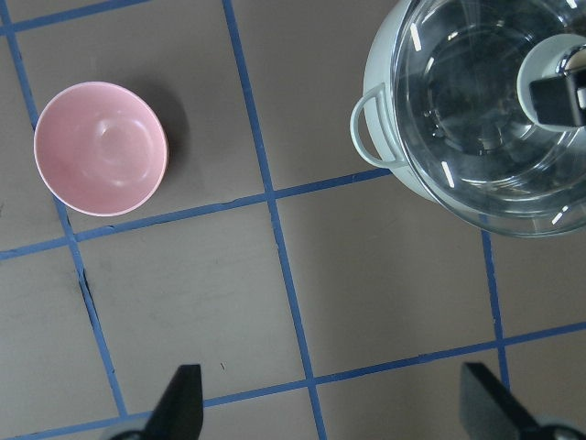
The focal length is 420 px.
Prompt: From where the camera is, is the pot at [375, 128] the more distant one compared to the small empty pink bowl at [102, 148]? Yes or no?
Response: no

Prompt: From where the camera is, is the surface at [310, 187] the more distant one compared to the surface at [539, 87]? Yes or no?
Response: yes

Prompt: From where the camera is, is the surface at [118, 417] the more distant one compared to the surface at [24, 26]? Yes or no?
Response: yes

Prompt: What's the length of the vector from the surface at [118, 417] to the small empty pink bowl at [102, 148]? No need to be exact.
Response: 13 in

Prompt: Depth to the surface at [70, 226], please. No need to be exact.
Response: 20 in

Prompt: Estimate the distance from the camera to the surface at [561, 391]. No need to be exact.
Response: 21 in

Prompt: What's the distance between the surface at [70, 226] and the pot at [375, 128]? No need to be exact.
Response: 14 in

